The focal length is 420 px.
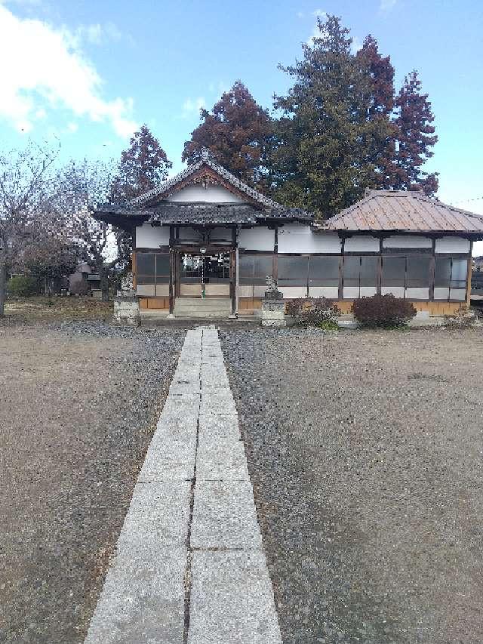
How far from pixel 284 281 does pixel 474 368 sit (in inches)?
372

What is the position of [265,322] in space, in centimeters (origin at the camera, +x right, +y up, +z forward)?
(81, 0, 1447)

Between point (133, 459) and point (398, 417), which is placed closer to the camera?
point (133, 459)

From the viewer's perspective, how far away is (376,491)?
3408 millimetres

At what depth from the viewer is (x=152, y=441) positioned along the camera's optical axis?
4176 mm

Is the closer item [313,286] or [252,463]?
[252,463]

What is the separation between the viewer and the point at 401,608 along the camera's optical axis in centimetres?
223

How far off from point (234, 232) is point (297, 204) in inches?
366

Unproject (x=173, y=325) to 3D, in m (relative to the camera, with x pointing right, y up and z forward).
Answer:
(-2.28, -0.13, 14.20)

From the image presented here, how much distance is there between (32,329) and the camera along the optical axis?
42.8 feet

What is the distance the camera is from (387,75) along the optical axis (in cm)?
2850

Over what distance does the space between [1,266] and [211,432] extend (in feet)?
47.2

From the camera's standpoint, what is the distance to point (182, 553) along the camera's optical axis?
252cm

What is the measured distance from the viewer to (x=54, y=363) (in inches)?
321

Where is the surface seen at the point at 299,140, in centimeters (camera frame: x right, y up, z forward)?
(333, 1046, 2453)

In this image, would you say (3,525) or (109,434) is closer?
(3,525)

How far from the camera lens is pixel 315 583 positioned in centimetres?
238

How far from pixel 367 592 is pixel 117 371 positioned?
19.3ft

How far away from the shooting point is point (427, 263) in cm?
1719

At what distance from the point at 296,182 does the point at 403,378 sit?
19602 millimetres

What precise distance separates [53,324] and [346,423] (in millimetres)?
12045

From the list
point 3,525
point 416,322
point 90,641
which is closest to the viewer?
point 90,641

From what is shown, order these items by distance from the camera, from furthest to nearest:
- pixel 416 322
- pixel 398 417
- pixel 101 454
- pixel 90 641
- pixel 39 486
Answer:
pixel 416 322 → pixel 398 417 → pixel 101 454 → pixel 39 486 → pixel 90 641
